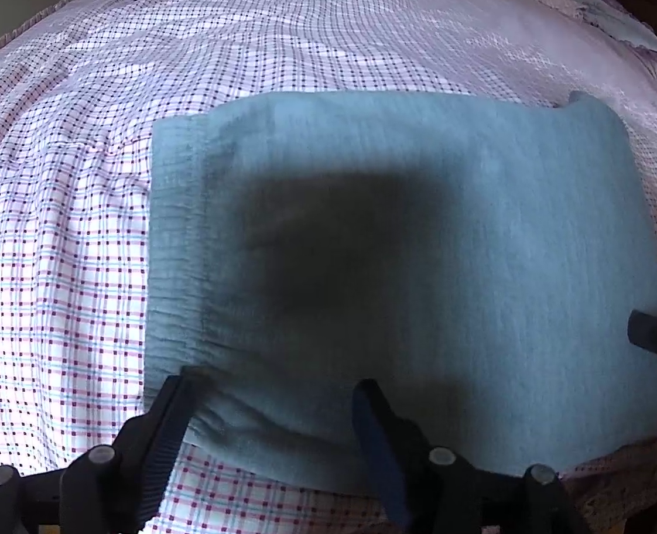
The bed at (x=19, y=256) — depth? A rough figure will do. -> 13 centimetres
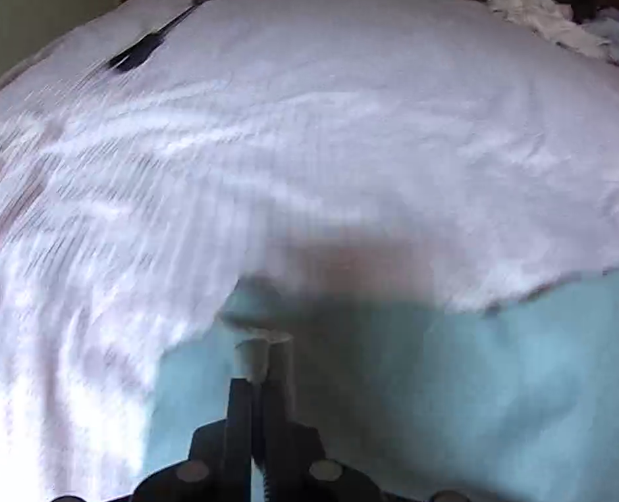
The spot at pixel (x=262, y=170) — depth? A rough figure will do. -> 30 centimetres
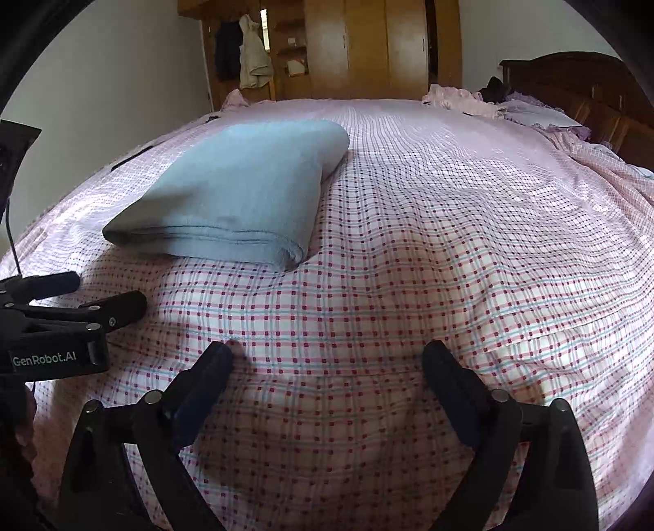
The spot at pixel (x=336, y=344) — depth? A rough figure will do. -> 12 centimetres
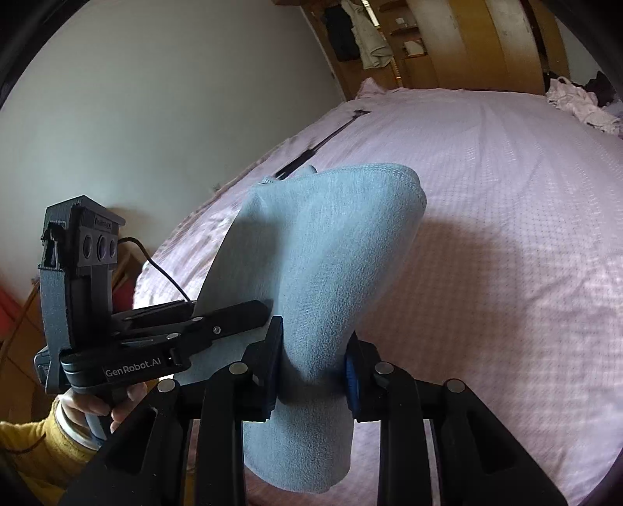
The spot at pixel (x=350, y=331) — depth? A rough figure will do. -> 9 centimetres
